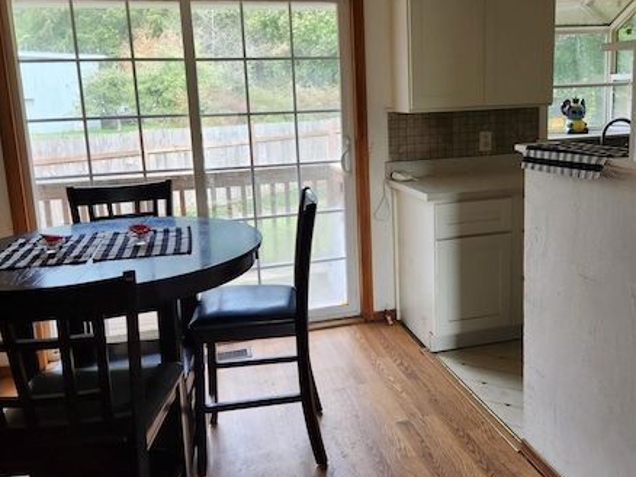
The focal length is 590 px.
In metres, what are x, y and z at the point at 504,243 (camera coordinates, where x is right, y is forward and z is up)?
(0.96, 2.96, -0.03)

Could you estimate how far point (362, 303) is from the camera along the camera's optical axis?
3.52 meters

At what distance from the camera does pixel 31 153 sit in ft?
9.98

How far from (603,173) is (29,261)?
1772 mm

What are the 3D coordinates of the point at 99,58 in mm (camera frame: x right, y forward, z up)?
(-1065, 2956, 883)

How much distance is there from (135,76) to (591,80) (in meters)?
2.77

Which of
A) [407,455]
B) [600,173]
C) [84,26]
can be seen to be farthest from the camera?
[84,26]

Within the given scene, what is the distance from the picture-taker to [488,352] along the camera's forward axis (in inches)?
119

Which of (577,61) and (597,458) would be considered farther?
(577,61)

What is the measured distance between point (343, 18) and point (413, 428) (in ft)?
6.93

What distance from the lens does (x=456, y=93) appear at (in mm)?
2985

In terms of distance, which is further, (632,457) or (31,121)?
(31,121)

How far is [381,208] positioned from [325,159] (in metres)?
0.43

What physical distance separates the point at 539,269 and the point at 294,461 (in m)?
1.14

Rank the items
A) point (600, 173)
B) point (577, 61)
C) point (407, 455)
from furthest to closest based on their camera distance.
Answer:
1. point (577, 61)
2. point (407, 455)
3. point (600, 173)

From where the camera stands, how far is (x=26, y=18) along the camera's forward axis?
2.91m

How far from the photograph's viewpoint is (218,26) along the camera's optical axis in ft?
10.00

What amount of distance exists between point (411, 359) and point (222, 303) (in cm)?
113

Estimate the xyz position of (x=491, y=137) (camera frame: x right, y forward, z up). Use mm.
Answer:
(1013, 3341, 589)

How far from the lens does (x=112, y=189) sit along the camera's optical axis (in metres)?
2.66

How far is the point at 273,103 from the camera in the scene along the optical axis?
319cm

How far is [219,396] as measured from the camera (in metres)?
2.77

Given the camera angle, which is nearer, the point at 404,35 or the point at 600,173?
the point at 600,173
